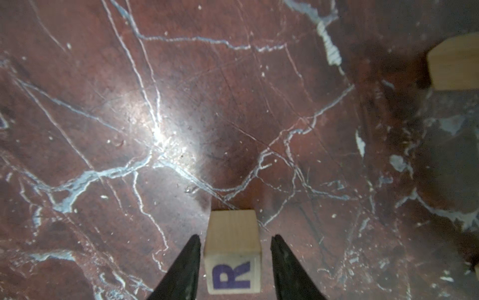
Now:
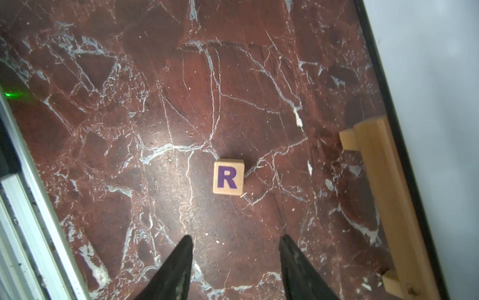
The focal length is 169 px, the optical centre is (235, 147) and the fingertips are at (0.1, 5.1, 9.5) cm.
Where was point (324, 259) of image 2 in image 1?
[386, 264]
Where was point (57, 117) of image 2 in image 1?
out of view
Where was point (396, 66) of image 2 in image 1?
out of view
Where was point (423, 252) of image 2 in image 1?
out of view
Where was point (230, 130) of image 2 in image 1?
[190, 115]
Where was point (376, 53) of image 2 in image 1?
out of view
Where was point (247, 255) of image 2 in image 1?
[272, 284]
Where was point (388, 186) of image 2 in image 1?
out of view
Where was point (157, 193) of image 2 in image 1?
[109, 246]
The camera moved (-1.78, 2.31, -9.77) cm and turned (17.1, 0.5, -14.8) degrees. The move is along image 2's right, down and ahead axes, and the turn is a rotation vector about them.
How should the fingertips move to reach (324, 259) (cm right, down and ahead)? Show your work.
Match in image 1: (386, 264)
Lens distortion: small
Corrected for the turn = (386, 264) rotated by (-17.1, -0.5, 14.8) degrees = (385, 415)
Parallax in y = 415 - 259 = 156 px
Pixels from centre = 415 - 147 = 268 px
Depth = (focal length * move down - pixels from centre * move ahead) / parallax = (169 * 2.31 - 268 * (-9.77)) / 156 = (390.39 - (-2618.36)) / 156 = 3008.75 / 156 = 19.3 cm
Right of the camera ~ 10.2 cm
Down from the camera ~ 12.0 cm
Offset = (right, down, depth) - fingertips = (10.2, 12.0, 19.3) - (0.1, 5.1, 9.5) = (10.1, 6.9, 9.8) cm
Would the fingertips close on that exact spot? no
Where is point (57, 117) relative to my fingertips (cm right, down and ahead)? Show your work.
Match in image 1: out of view, so can't triangulate
Depth ~ 19.6 cm
Right of the camera ~ -20.8 cm
Down from the camera ~ -3.3 cm
Offset = (right, down, depth) - fingertips = (-20.8, -3.3, 19.6) - (0.1, 5.1, 9.5) = (-20.9, -8.4, 10.1) cm
Would the fingertips close on that exact spot? no
